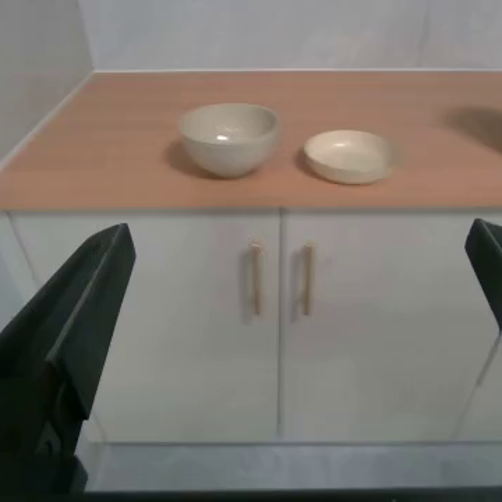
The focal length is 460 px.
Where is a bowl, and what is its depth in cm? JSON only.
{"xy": [229, 130], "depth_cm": 68.5}
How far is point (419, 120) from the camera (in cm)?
82.3
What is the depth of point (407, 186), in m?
0.611
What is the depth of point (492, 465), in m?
1.061
